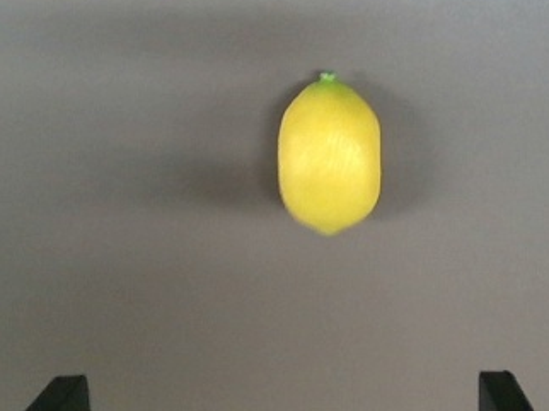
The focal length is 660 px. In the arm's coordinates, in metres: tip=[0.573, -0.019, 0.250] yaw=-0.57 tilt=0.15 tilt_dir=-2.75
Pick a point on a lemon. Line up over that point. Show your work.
Lemon: at (328, 145)
Spot straight below the gripper: (337, 162)
Offset right in the image ≈ -0.005 m
Offset up in the image ≈ 0.010 m
Image right, in the arm's axes = (cos(yaw), sin(yaw)) = (cos(-0.57), sin(-0.57)) = (0.842, -0.540)
Image up, in the arm's axes = (-sin(yaw), cos(yaw)) = (0.540, 0.842)
Move = offset right × image right + offset up × image up = -0.005 × (0.842, -0.540) + 0.010 × (0.540, 0.842) = (0.001, 0.011) m
New position = tip + move = (0.573, -0.019) + (0.001, 0.011) = (0.574, -0.008) m
Length of the move = √(0.001² + 0.011²) = 0.011 m
Lined up already (within 0.02 m)? 0.011 < 0.02, so yes
